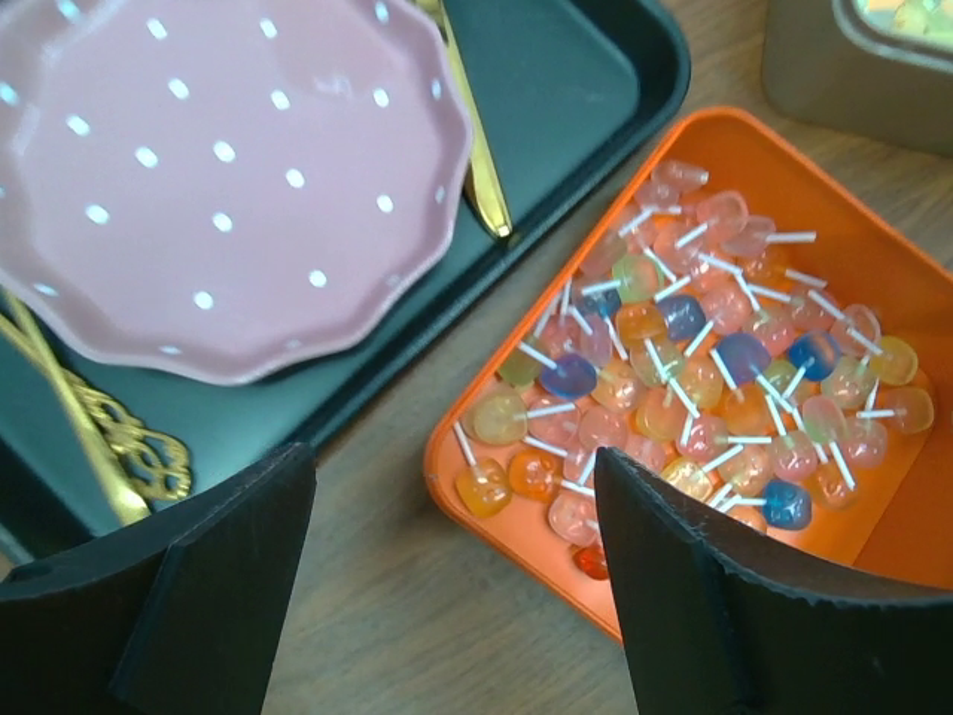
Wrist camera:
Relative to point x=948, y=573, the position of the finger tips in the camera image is higher.
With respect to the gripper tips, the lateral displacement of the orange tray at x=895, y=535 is 18.4cm right.
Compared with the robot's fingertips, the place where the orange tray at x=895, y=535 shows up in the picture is lower.
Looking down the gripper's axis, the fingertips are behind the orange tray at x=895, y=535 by 2.7cm.
